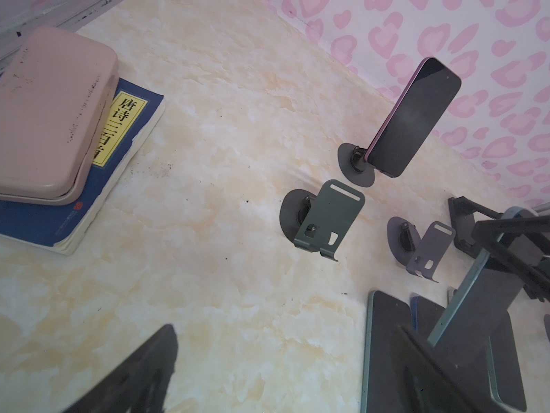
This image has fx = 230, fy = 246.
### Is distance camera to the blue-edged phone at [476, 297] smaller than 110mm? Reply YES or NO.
NO

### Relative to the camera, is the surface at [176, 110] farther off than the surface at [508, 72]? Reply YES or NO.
NO

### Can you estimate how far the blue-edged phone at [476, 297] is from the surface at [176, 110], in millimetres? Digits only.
376

